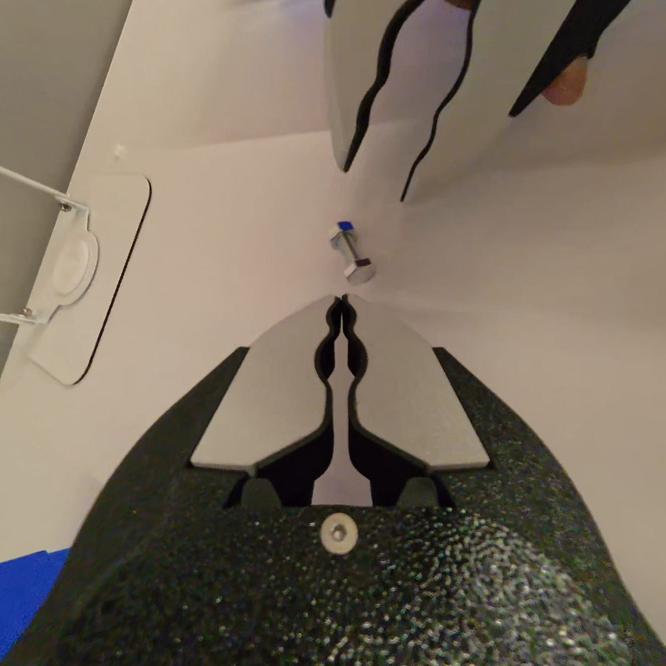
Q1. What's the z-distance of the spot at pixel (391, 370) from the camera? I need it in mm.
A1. 89

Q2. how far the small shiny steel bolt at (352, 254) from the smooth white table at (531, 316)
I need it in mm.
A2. 100

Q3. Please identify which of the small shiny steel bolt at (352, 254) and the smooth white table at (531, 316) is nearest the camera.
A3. smooth white table

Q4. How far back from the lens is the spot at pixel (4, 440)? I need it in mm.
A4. 356

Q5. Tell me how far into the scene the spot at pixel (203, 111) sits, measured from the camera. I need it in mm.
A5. 296

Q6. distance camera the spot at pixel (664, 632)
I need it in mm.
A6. 107

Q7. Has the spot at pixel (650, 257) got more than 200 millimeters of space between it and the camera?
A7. No

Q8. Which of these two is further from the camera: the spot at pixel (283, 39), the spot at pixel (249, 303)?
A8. spot at pixel (283, 39)

